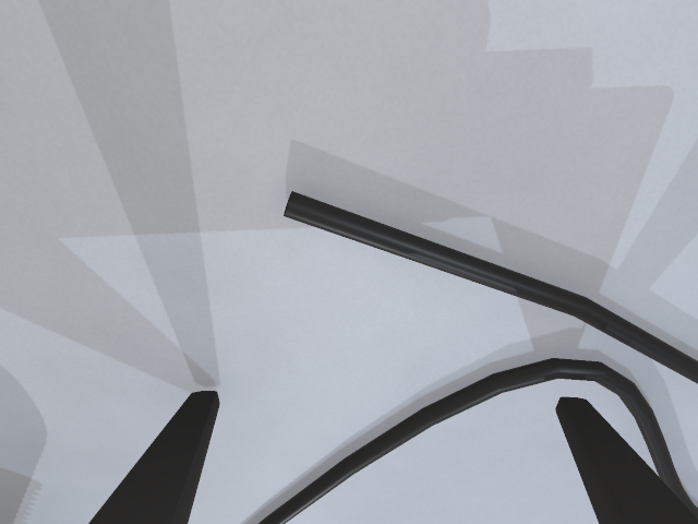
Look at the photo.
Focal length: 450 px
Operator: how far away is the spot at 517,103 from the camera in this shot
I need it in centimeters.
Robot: Roughly 8 centimeters
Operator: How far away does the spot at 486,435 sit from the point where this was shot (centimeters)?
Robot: Roughly 13 centimeters
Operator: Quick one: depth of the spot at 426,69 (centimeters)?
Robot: Roughly 8 centimeters
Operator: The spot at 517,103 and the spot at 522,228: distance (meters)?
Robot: Roughly 0.03 meters
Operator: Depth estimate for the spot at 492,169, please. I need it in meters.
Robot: Roughly 0.09 meters
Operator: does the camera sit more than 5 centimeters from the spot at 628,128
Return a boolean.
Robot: True
